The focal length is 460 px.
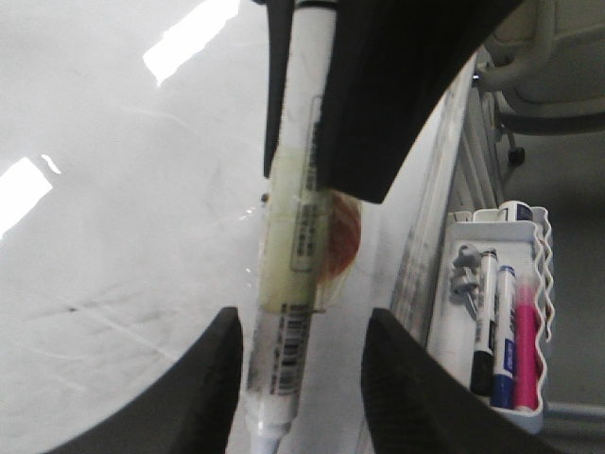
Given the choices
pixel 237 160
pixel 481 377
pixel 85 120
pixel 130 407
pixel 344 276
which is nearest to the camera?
pixel 130 407

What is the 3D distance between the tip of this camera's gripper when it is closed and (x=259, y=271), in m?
0.020

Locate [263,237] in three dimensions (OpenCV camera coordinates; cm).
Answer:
(-1.0, 0.8, 12.2)

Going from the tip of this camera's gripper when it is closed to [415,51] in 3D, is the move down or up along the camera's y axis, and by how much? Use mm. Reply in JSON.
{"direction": "up", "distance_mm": 70}

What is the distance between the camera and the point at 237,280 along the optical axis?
0.222 m

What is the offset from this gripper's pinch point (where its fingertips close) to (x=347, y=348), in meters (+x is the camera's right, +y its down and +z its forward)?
(0.022, 0.034, 0.107)

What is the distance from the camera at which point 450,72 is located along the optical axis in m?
0.114

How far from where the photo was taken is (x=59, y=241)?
0.199 metres

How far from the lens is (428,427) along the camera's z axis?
2.75 inches

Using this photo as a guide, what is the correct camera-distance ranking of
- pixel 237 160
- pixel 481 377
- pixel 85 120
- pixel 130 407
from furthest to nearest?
pixel 481 377, pixel 237 160, pixel 85 120, pixel 130 407

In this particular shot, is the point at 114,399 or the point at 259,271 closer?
the point at 259,271

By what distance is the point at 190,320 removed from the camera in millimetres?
201

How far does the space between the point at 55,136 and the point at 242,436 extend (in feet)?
0.538

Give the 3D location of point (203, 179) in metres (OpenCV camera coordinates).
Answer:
(-0.053, -0.015, 0.250)

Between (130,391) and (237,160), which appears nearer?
(130,391)

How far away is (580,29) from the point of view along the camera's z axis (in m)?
0.935

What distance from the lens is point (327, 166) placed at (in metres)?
0.113

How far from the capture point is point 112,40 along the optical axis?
287 millimetres

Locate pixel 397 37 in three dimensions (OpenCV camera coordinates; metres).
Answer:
(0.022, -0.039, 0.107)

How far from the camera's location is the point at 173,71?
0.292 meters

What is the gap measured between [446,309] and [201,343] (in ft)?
1.269

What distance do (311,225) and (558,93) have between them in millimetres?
1191

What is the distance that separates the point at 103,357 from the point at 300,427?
0.083m

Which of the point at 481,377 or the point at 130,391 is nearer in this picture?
the point at 130,391

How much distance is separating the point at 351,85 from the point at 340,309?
149 mm

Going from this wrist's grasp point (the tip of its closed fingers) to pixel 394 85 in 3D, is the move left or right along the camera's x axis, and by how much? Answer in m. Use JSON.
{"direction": "right", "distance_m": 0.022}

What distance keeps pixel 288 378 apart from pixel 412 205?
0.204 m
